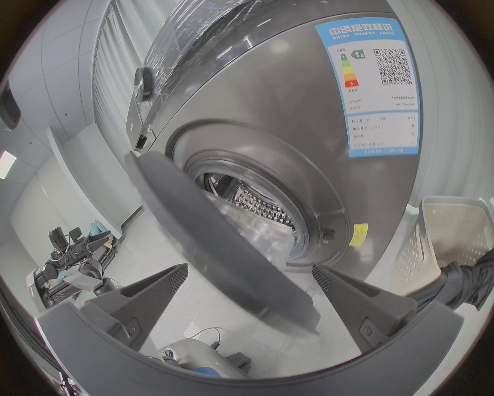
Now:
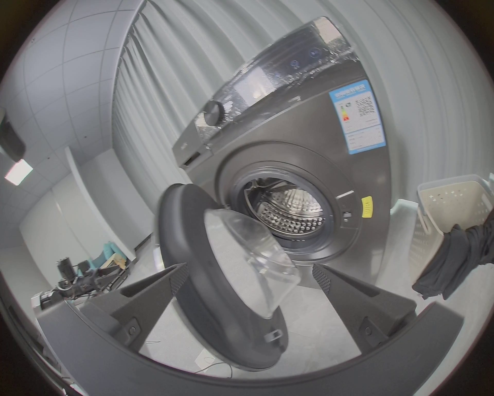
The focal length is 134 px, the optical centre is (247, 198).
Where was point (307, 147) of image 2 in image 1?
[271, 133]
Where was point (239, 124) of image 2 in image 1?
[170, 95]
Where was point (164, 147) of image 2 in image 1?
hidden
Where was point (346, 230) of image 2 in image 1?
[324, 250]
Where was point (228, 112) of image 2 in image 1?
[156, 81]
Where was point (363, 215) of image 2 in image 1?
[351, 243]
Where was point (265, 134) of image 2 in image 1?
[204, 110]
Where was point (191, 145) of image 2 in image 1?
[135, 127]
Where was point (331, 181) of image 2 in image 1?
[309, 192]
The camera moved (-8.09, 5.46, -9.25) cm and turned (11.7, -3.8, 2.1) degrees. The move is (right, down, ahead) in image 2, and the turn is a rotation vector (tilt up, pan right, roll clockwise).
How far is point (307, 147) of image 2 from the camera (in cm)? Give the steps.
Same point in image 1: (271, 133)
Lens distortion: too large to triangulate
Depth by eye ≈ 22.5 cm
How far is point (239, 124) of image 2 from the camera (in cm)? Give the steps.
Same point in image 1: (170, 95)
Lens distortion: too large to triangulate
Depth by eye ≈ 26.3 cm
